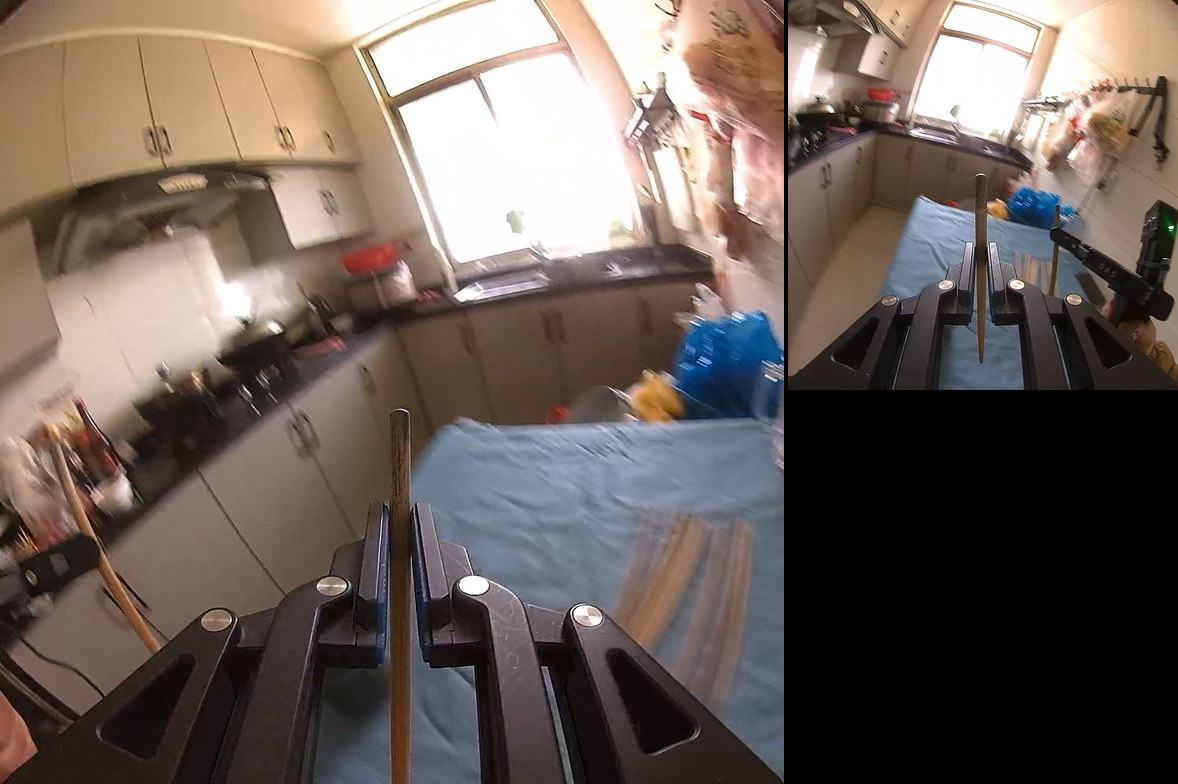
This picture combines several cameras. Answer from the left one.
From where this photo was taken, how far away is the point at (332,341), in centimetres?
158.0 centimetres from the camera.

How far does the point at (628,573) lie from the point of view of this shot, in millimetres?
Roughly 291 millimetres.

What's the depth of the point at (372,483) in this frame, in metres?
Looks like 1.502 metres.

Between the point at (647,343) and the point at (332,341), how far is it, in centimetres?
Roughly 130.6 centimetres in a straight line.

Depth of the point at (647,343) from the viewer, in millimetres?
I'd estimate 1183 millimetres.

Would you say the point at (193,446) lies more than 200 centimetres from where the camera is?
no

